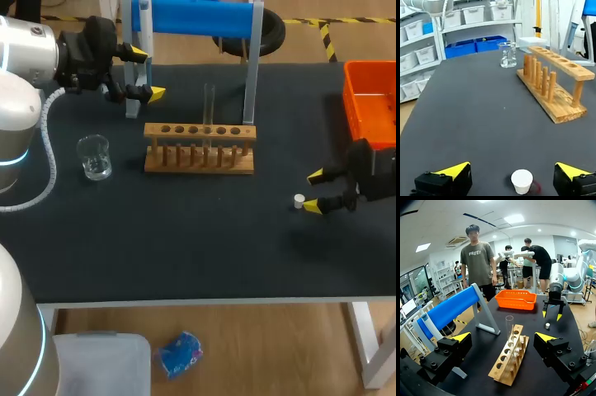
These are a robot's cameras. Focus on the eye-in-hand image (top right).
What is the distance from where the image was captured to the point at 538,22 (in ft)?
5.813

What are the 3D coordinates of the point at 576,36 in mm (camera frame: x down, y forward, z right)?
(-1169, 2151, 1364)

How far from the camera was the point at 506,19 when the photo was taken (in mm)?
1767

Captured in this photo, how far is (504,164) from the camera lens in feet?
0.553

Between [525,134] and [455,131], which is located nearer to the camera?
[525,134]

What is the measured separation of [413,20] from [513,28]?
5.573 ft

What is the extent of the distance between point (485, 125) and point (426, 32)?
6.459ft

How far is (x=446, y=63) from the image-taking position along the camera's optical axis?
68.2 centimetres

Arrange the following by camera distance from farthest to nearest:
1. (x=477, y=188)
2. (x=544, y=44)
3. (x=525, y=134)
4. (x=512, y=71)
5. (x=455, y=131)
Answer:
(x=544, y=44)
(x=512, y=71)
(x=455, y=131)
(x=525, y=134)
(x=477, y=188)

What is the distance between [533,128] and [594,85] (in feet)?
0.832

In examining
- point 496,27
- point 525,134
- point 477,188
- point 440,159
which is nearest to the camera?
point 477,188

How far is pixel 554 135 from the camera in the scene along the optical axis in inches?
7.85

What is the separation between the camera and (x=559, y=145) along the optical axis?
0.182 metres

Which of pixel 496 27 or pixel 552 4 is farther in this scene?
pixel 496 27

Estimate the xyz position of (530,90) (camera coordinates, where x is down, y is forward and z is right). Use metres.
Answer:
(-0.018, 0.325, 0.075)

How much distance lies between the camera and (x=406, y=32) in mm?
1616

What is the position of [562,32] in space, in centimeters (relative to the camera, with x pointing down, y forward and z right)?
(-135.4, 246.9, 124.5)

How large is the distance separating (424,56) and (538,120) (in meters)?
2.055

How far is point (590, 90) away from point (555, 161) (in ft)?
0.788

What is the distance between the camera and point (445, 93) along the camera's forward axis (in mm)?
375

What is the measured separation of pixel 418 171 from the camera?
16.5 centimetres

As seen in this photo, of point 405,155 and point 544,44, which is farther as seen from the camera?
point 544,44

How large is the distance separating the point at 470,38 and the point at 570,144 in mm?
2446
